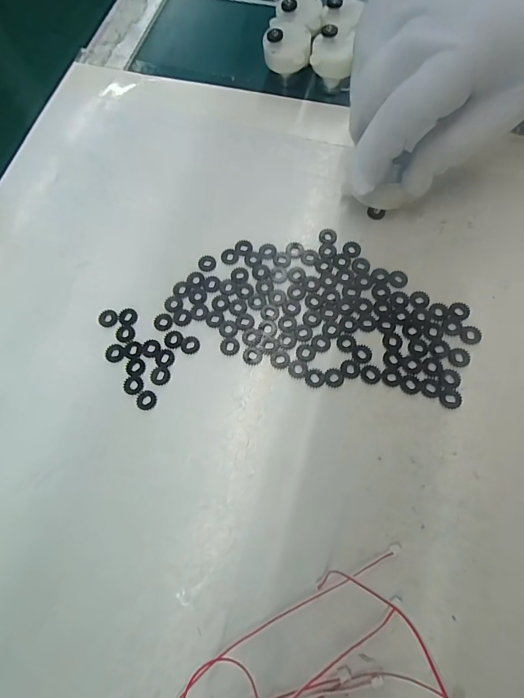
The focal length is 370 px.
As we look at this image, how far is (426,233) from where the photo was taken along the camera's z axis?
228 mm

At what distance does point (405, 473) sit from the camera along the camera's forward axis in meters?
0.184

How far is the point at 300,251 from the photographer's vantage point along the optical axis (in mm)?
226

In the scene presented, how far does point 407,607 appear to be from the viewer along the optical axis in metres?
0.165

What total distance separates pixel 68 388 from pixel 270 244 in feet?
0.468

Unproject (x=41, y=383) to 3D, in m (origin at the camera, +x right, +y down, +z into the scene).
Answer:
(-0.122, 0.019, 0.207)

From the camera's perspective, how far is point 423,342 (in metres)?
0.205

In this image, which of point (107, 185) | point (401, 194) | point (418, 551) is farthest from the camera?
point (107, 185)

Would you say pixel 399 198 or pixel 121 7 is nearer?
pixel 399 198

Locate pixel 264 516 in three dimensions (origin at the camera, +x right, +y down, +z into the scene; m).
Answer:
(0.001, 0.081, 0.181)

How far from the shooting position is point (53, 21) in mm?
1299

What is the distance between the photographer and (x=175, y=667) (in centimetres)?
16.4

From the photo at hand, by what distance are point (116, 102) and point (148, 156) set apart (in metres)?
0.059

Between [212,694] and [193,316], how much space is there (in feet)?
0.581

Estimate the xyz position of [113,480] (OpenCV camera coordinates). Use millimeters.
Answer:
(-75, 67, 190)

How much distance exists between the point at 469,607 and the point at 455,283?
16.0cm

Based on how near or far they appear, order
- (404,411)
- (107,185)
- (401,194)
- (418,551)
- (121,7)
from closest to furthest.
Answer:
(418,551) → (404,411) → (401,194) → (107,185) → (121,7)

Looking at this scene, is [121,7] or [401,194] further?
[121,7]

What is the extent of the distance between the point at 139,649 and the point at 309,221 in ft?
0.787

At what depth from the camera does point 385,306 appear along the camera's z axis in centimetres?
21.3

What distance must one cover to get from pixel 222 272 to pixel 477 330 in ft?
0.482

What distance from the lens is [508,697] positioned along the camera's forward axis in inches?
6.09
